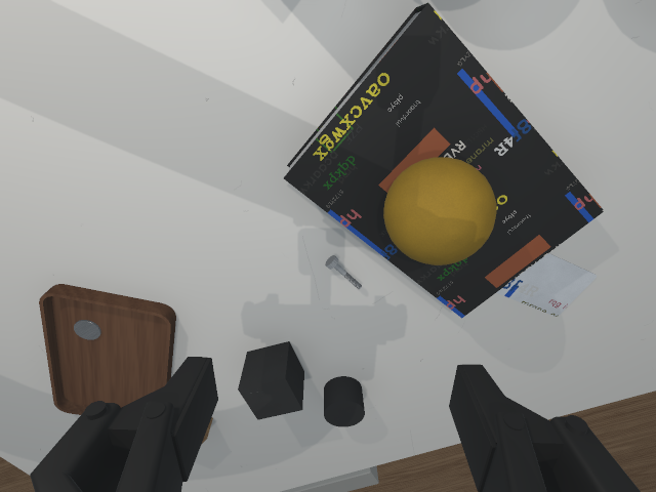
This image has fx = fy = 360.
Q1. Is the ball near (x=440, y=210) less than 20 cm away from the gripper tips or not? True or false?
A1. true

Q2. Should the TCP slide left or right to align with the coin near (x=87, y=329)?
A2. left

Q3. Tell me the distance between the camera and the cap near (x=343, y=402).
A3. 36.3 cm

